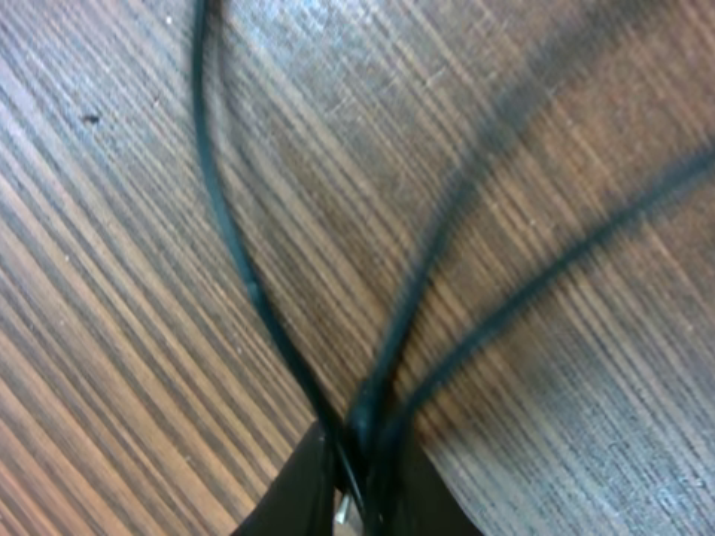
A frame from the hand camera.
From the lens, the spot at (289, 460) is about 75 millimetres away.
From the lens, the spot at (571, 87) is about 79 millimetres away.
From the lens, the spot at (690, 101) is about 76 millimetres away.
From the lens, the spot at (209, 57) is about 89 millimetres away.
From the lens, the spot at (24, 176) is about 101 millimetres away.
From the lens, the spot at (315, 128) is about 88 millimetres away.
